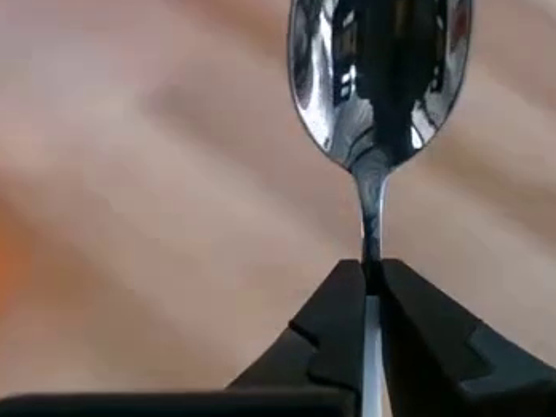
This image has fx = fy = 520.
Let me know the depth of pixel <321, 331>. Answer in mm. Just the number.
72
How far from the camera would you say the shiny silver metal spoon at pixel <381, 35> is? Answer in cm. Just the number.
10.2
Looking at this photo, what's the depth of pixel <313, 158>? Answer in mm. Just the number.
200
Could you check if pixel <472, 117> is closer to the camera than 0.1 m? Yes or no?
No
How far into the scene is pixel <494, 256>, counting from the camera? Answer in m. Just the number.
0.191
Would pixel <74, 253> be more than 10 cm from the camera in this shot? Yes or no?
Yes
